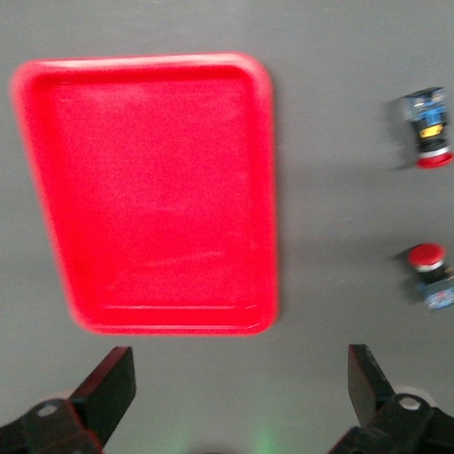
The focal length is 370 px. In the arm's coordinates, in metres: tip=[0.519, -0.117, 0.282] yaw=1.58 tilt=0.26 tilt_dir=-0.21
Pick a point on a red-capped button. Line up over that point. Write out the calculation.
Red-capped button: pixel (426, 257)
Going straight down, the gripper lands at: (270, 204)
Error right in the picture ≈ 0.183 m
Error up in the picture ≈ -0.066 m
Picture right, in the arm's axes = (cos(yaw), sin(yaw)) = (cos(1.58), sin(1.58)) = (-0.009, 1.000)
Picture up, in the arm's axes = (-sin(yaw), cos(yaw)) = (-1.000, -0.009)
Move = error right * picture right + error up * picture up = 0.183 * (-0.009, 1.000) + (-0.066) * (-1.000, -0.009) = (0.064, 0.184) m
New position = tip + move = (0.519, -0.117) + (0.064, 0.184) = (0.583, 0.067) m
Distance to move = sqrt(0.064^2 + 0.184^2) = 0.195 m
Already lined up (within 0.02 m)? 0.195 >= 0.02, so no
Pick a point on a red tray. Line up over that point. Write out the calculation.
Red tray: pixel (150, 148)
Going straight down, the gripper lands at: (270, 204)
Error right in the picture ≈ -0.134 m
Error up in the picture ≈ 0.063 m
Picture right, in the arm's axes = (cos(yaw), sin(yaw)) = (cos(1.58), sin(1.58)) = (-0.009, 1.000)
Picture up, in the arm's axes = (-sin(yaw), cos(yaw)) = (-1.000, -0.009)
Move = error right * picture right + error up * picture up = -0.134 * (-0.009, 1.000) + 0.063 * (-1.000, -0.009) = (-0.062, -0.135) m
New position = tip + move = (0.519, -0.117) + (-0.062, -0.135) = (0.457, -0.252) m
Distance to move = sqrt((-0.062)^2 + (-0.135)^2) = 0.149 m
Already lined up (within 0.02 m)? 0.149 >= 0.02, so no
